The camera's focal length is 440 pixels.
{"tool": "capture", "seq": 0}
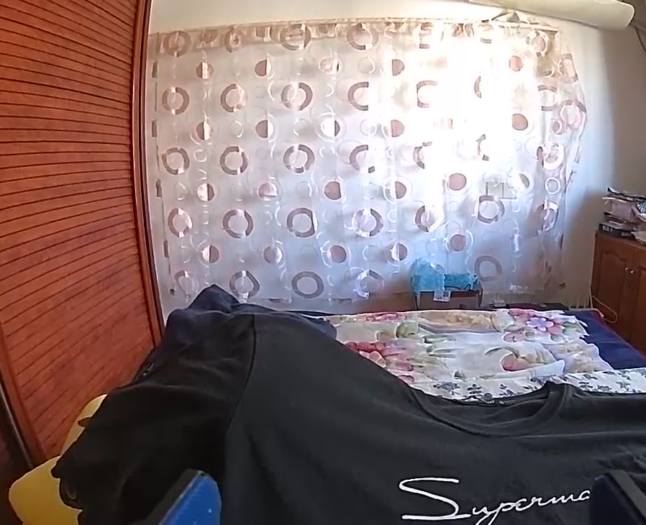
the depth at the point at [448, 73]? Estimated at 2.01 m.
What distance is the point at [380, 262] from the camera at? Approximately 2.23 m.
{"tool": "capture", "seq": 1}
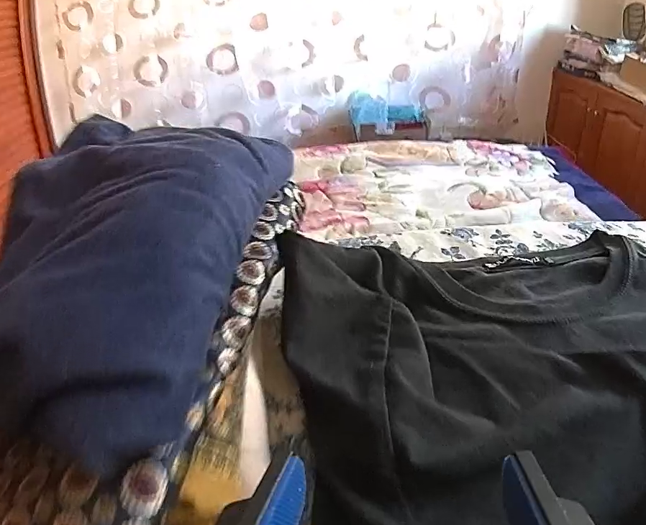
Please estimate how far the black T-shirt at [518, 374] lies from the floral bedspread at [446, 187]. roughly 0.95 m
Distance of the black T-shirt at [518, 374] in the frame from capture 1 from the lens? Approximately 0.21 m.
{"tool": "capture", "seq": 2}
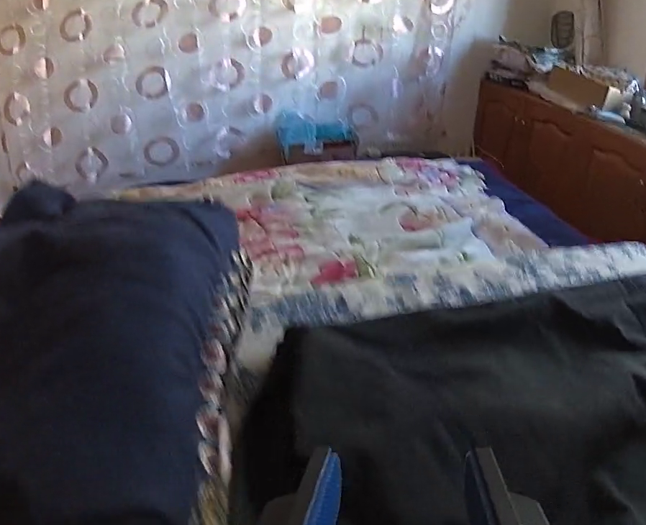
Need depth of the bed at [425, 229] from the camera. The bed at [425, 229] sits about 1.05 m away.
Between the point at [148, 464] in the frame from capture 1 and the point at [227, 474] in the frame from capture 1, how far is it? About 0.04 m, straight-line.
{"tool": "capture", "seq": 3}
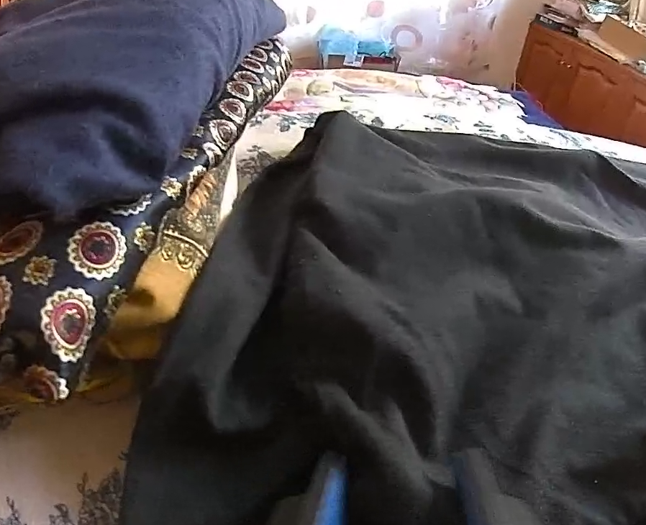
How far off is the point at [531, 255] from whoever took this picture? Approximately 0.18 m.
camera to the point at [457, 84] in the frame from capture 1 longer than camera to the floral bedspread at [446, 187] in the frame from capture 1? yes
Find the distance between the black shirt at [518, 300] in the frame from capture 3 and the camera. It's about 0.16 m away.
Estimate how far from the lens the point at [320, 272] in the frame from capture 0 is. It's 2.25 m away.
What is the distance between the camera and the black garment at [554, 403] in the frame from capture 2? 0.24 m or so.
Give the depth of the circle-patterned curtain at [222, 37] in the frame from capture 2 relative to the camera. Roughly 1.69 m from the viewpoint.
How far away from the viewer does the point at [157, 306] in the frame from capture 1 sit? Its depth is about 0.14 m.
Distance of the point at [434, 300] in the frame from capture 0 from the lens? The point at [434, 300] in the frame from capture 0 sits about 2.04 m away.
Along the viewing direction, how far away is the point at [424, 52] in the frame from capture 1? Its depth is about 1.84 m.
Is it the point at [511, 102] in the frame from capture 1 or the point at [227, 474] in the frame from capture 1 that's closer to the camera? That would be the point at [227, 474] in the frame from capture 1.
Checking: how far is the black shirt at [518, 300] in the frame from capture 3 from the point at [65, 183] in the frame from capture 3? Approximately 0.16 m.
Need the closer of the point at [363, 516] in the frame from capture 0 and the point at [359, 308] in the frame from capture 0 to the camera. It's the point at [363, 516] in the frame from capture 0.
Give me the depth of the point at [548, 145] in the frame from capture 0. Estimated at 2.02 m.
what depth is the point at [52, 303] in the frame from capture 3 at Close to 0.09 m.
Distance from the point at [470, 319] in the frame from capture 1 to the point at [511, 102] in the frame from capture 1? Roughly 2.08 m.
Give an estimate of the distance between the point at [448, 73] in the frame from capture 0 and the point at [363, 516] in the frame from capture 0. About 2.15 m apart.
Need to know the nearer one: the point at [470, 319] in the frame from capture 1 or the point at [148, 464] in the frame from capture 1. The point at [148, 464] in the frame from capture 1.
